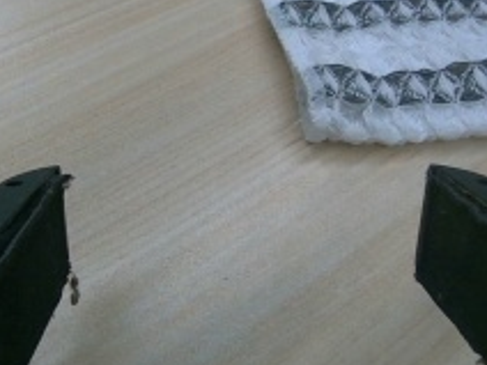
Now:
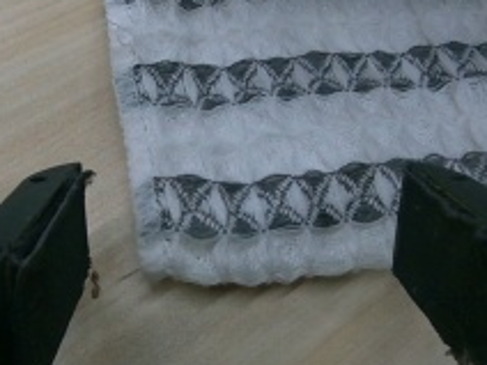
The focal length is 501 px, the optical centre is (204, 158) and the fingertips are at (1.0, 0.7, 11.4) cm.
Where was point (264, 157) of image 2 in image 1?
[386, 62]
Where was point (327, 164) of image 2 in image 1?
[435, 65]
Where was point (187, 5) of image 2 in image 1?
out of view
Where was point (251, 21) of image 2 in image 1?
out of view
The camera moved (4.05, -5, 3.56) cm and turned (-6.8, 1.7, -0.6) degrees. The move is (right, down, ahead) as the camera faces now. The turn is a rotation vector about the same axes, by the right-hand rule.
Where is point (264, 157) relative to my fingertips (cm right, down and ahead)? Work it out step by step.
Match in image 1: (386, 62)
Lens distortion: small
With the camera's turn undone = (386, 62) rotated by (6.8, -1.7, 0.6) degrees = (376, 2)
Shift in y = 2 - 157 = -155 px
Pixels from centre = 2 - 158 = -156 px
Depth = (focal length * move down - pixels from centre * move ahead) / shift = (501 * (-5) - (-156) * 3.56) / (-155) = (-2505 - (-555.36)) / (-155) = -1949.64 / (-155) = 12.6 cm
Right of the camera = (x - centre x) * depth / focal length = (264 - 204) * 12.6 / 501 = 1.5 cm
Down from the camera = (y - centre y) * depth / focal length = (157 - 158) * 12.6 / 501 = 0.0 cm
Offset = (right, down, depth) - fingertips = (1.5, 0.0, 12.6) - (1.0, 0.7, 11.4) = (0.5, -0.7, 1.2) cm
Between the fingers? maybe
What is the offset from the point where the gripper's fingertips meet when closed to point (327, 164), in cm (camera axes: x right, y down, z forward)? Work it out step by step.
Match in image 1: (435, 65)
Lens distortion: small
With the camera's turn undone = (435, 65) rotated by (6.8, -1.7, 0.6) degrees = (425, 6)
Shift in y = 6 - 164 = -158 px
Pixels from centre = 6 - 158 = -152 px
Depth = (focal length * move down - pixels from centre * move ahead) / shift = (501 * (-5) - (-152) * 3.56) / (-158) = (-2505 - (-541.12)) / (-158) = -1963.88 / (-158) = 12.4 cm
Right of the camera = (x - centre x) * depth / focal length = (327 - 204) * 12.4 / 501 = 3.0 cm
Down from the camera = (y - centre y) * depth / focal length = (164 - 158) * 12.4 / 501 = 0.1 cm
Offset = (right, down, depth) - fingertips = (3.0, 0.1, 12.4) - (1.0, 0.7, 11.4) = (2.0, -0.6, 1.0) cm
Between the fingers? maybe
